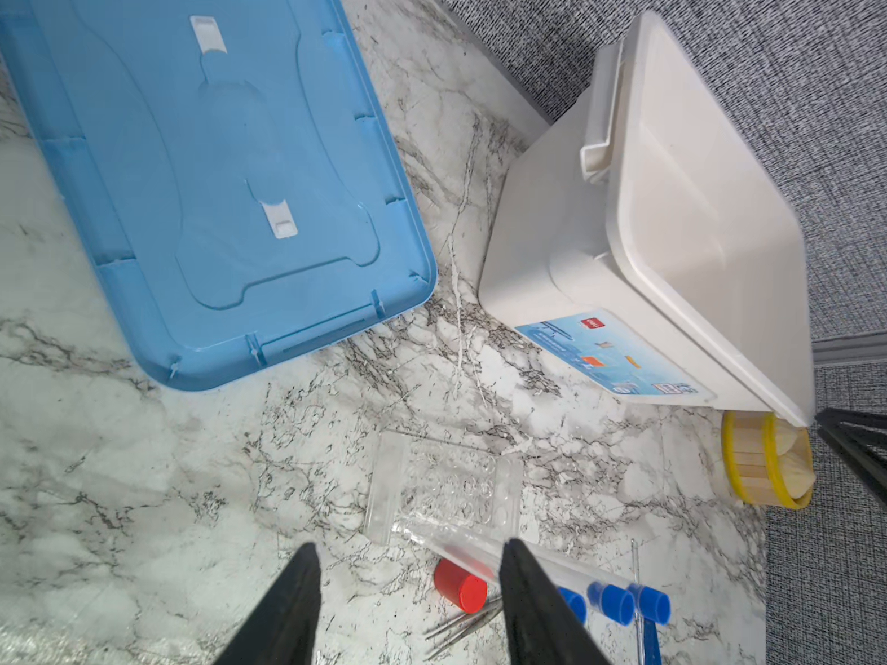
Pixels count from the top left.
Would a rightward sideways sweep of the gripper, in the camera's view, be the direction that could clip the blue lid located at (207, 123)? no
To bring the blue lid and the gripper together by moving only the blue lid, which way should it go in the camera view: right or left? right
